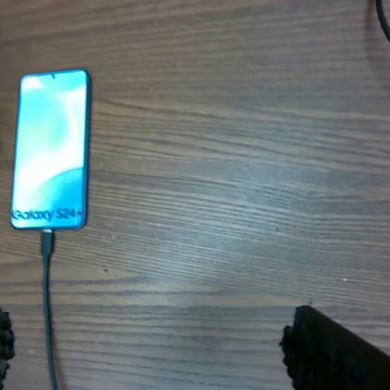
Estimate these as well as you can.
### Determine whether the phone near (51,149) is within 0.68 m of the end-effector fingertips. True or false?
true

